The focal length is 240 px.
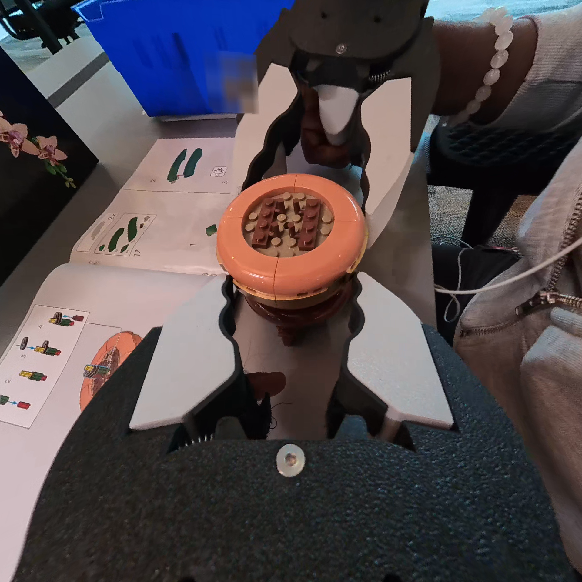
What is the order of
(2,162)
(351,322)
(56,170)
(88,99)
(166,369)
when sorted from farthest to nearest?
(88,99)
(56,170)
(2,162)
(351,322)
(166,369)

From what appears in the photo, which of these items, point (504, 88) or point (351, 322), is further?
point (504, 88)

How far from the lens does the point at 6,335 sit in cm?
20.2

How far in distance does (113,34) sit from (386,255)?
35.5cm

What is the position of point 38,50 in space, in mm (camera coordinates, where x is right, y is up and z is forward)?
(-2841, 2702, 2743)

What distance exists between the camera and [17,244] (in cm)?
23.7

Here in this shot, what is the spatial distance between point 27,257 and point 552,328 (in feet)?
1.428

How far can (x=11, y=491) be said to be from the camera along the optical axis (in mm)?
146

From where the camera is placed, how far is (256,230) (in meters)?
0.128

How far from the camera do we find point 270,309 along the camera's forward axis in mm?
152

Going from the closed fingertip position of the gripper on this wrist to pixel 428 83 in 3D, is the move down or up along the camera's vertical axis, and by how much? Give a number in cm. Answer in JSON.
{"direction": "up", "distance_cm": 10.2}

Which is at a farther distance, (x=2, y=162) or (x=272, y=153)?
(x=2, y=162)

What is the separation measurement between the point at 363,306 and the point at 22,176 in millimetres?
339

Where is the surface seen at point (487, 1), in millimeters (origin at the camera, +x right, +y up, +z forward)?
(1668, 2454, 2069)

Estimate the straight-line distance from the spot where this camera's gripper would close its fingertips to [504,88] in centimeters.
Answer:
25.1

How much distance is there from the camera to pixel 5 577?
0.127 metres

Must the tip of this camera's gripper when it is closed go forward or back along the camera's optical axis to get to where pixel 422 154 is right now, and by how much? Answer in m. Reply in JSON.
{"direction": "forward", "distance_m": 0.100}

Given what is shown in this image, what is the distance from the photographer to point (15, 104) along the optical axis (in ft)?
0.739

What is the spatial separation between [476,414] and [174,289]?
203mm

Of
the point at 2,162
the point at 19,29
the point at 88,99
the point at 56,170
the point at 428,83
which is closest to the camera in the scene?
the point at 428,83

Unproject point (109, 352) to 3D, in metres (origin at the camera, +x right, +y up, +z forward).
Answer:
(-0.135, -0.045, 0.181)

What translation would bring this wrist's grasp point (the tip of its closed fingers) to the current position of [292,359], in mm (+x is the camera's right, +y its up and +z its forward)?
(1, -55, 20)

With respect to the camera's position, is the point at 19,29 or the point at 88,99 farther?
the point at 19,29

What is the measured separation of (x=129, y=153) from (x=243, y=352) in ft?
1.028

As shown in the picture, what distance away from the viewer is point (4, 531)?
0.137m

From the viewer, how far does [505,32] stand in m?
0.185

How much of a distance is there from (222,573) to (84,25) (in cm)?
500.8
